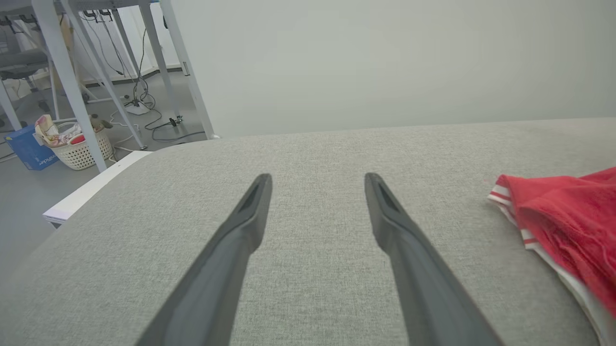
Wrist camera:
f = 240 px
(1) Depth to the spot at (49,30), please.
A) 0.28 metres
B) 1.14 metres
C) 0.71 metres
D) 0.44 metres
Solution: C
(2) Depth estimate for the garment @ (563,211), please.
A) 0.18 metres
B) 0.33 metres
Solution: A
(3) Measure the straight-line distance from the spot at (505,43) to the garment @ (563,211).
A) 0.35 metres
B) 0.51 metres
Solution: B
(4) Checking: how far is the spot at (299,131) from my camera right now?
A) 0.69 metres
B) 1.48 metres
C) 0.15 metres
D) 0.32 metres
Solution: A
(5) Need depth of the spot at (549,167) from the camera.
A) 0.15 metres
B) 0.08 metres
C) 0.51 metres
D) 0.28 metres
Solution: D
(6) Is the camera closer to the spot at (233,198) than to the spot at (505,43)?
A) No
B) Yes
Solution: B
